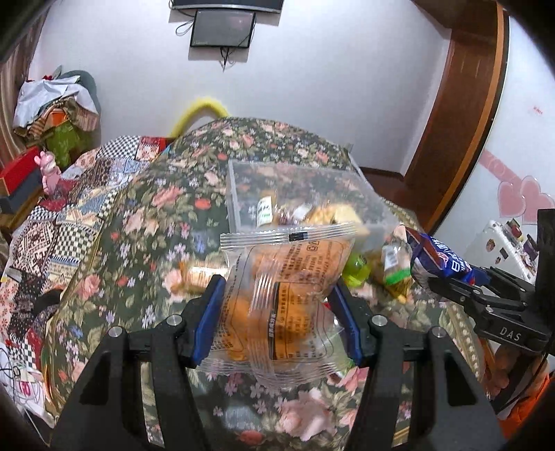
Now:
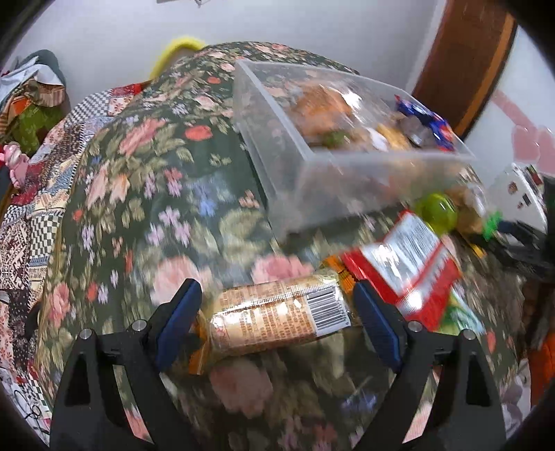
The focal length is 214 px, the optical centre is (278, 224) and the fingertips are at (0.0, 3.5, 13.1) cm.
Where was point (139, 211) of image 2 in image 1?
[163, 242]
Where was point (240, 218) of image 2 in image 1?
[217, 256]
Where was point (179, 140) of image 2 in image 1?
[190, 206]
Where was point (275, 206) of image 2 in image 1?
[233, 252]
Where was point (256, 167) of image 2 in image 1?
[230, 230]
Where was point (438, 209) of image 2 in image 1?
[353, 264]
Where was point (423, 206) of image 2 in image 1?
[346, 262]
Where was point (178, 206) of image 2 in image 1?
[185, 244]
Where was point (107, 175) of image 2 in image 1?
[143, 216]
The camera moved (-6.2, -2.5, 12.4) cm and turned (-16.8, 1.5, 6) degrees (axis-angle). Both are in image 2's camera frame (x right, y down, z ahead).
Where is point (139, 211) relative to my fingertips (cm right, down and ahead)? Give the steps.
Match in image 1: (163, 242)
Lens distortion: too large to triangulate
Estimated depth ≈ 13.9 cm
Right of the camera ≈ -10.7 cm
Down from the camera ≈ -0.9 cm
From the fingertips = (right, down, depth) - fingertips = (-10.7, -0.9, 13.9) - (0.0, 3.5, 13.1) = (-10.7, -4.4, 0.8) cm
If I closed now, would that point be between the fingertips? no
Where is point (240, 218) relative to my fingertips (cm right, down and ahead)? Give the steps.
Match in image 1: (217, 256)
Lens distortion: too large to triangulate
Estimated depth ≈ 15.7 cm
Right of the camera = (x - centre x) × depth / focal length = (240 - 278) × 15.7 / 214 = -2.8 cm
Down from the camera = (y - centre y) × depth / focal length = (218 - 224) × 15.7 / 214 = -0.4 cm
From the fingertips = (right, down, depth) - fingertips = (-2.8, -0.4, 15.7) - (0.0, 3.5, 13.1) = (-2.8, -3.9, 2.6) cm
If I closed now, would that point be between the fingertips? no
